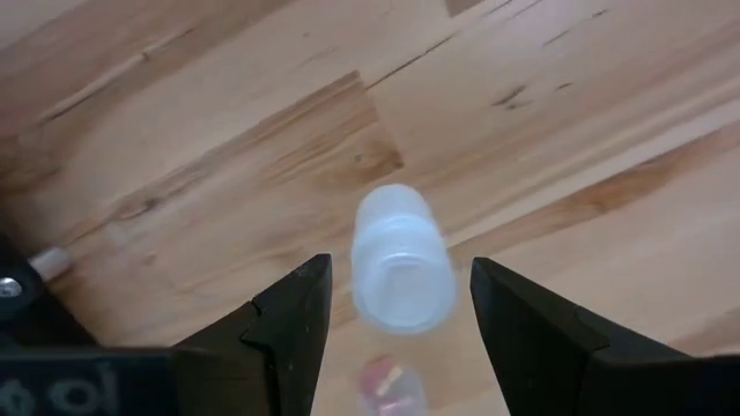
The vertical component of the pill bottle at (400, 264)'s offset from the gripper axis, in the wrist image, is 0.003 metres up.
